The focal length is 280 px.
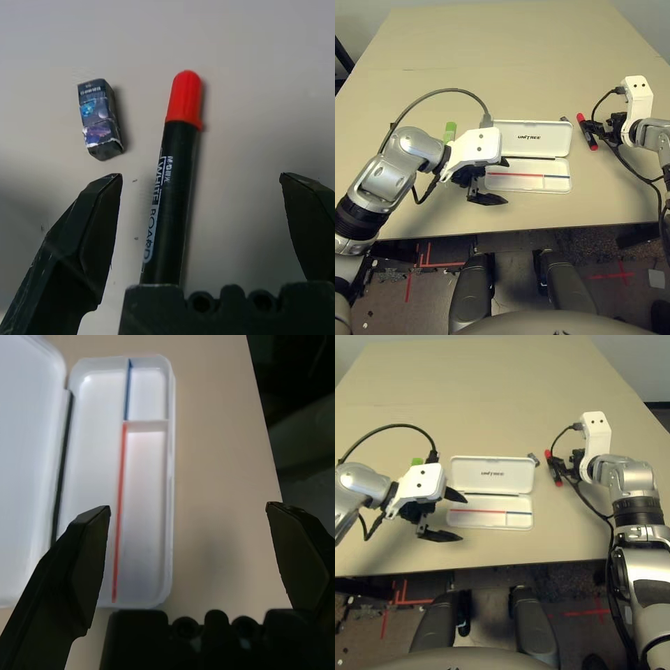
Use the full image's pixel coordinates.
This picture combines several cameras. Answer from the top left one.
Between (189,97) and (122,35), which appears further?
(122,35)

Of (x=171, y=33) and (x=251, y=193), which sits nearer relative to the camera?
(x=251, y=193)

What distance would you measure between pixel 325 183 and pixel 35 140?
15.8cm

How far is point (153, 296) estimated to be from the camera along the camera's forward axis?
63 mm

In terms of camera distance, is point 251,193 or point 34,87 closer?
point 251,193

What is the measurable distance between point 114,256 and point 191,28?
0.138 m

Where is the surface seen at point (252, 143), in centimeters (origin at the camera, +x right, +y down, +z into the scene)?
(4.4, -1.2, 14.2)

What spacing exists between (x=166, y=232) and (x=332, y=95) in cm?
11.1

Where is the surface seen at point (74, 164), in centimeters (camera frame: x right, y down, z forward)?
(-5.1, -0.2, 15.4)

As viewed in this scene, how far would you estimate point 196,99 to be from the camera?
0.143m

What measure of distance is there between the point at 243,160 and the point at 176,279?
0.066 meters

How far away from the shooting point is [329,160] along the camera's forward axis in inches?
5.22

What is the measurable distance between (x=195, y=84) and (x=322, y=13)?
0.087m

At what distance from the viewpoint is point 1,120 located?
0.169 m

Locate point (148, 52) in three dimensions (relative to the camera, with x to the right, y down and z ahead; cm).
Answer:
(-1.1, -7.0, 16.6)

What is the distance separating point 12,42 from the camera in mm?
187

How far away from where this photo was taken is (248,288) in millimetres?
125

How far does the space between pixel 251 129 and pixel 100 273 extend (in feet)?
0.330

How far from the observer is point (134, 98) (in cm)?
15.9

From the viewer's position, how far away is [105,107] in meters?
0.141

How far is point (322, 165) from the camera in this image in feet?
0.436
